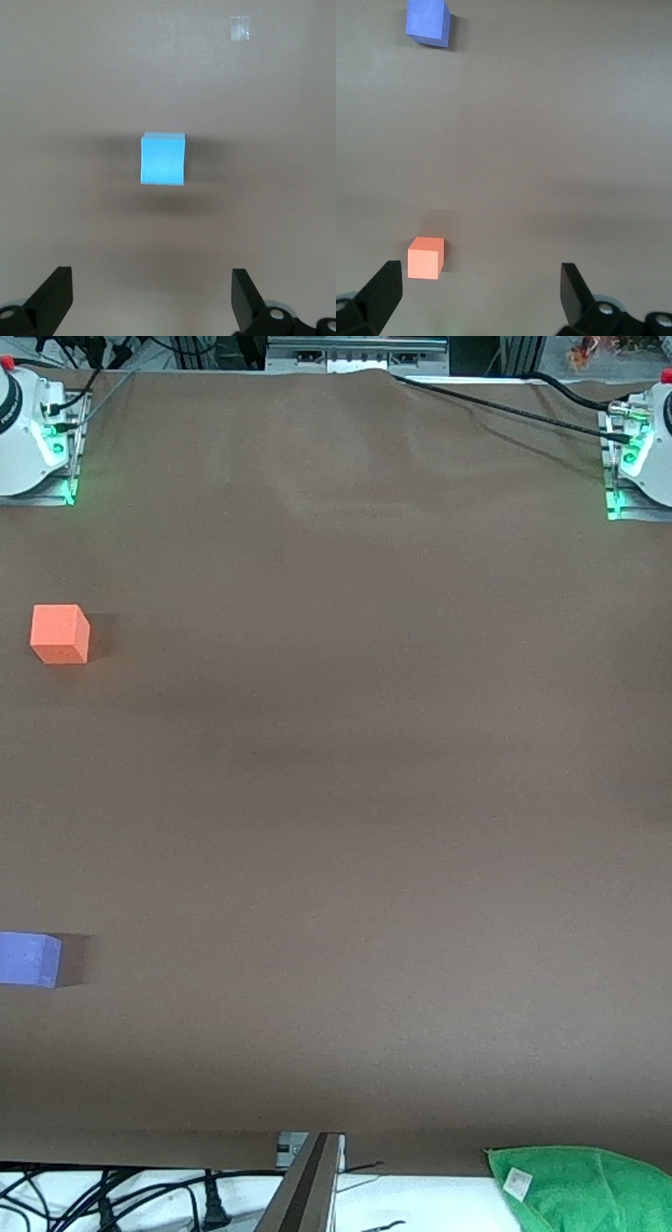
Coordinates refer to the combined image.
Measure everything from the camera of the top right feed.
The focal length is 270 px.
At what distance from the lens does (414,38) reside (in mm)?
475

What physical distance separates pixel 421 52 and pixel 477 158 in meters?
0.229

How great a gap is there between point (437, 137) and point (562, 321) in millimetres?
512

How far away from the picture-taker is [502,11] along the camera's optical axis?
1.644ft

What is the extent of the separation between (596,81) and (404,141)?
39.9 cm

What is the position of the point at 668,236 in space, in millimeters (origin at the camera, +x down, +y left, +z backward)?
(151, -365, -597)

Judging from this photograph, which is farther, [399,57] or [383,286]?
[399,57]

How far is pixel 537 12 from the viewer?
1.651ft

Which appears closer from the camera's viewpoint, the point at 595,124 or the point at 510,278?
the point at 595,124

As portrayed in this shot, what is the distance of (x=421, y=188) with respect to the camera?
1.849ft

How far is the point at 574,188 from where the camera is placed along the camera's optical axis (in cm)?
57.1

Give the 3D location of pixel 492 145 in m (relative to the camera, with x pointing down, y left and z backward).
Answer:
(-0.045, 0.023, -0.549)

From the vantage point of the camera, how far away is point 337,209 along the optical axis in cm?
56.9

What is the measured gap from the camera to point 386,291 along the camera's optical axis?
0.130 m

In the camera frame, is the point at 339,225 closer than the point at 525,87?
No

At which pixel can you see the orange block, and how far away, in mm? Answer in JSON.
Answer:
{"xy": [426, 257], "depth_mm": 536}

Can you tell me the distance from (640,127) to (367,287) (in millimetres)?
564

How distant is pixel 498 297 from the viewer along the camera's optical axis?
0.618m
